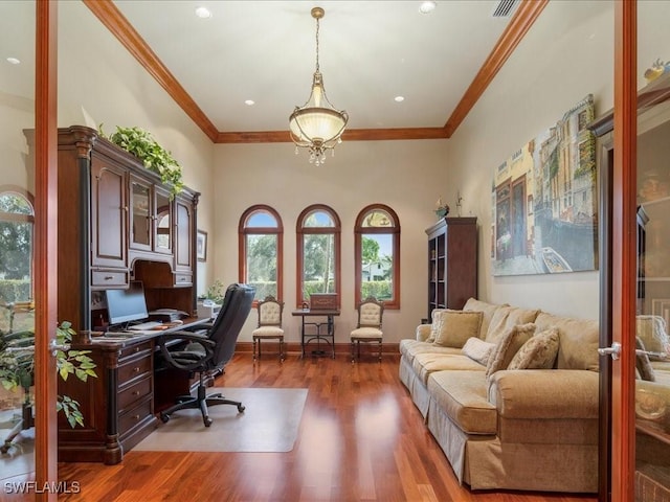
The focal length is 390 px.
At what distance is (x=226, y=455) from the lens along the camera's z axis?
2791 mm

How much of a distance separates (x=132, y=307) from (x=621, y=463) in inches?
146

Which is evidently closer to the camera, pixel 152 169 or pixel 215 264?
pixel 152 169

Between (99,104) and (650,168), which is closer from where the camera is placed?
(650,168)

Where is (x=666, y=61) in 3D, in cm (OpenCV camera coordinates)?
(162, -93, 191)

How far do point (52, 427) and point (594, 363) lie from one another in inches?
112

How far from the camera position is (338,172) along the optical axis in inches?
260

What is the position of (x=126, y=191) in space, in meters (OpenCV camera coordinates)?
(-1.69, -0.48, 3.16)

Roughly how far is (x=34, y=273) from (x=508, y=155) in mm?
4055

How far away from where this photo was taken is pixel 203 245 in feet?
20.0

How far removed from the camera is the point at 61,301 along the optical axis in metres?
2.64

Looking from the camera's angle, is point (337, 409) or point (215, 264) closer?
point (337, 409)

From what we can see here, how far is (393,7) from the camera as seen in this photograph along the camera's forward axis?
3.52 metres

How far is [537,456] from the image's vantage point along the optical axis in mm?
2301

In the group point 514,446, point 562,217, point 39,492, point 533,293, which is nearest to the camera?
point 39,492

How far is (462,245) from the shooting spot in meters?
4.95

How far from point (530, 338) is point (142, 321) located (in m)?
3.48

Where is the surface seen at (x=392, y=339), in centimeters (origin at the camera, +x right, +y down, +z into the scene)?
(95, 147, 649)

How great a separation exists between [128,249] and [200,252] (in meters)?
2.80

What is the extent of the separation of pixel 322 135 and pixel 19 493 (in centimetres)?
339

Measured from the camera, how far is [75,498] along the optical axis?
7.41 feet

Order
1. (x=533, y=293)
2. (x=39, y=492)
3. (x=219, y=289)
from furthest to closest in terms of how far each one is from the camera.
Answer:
(x=219, y=289) → (x=533, y=293) → (x=39, y=492)

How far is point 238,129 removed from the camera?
6.49 meters
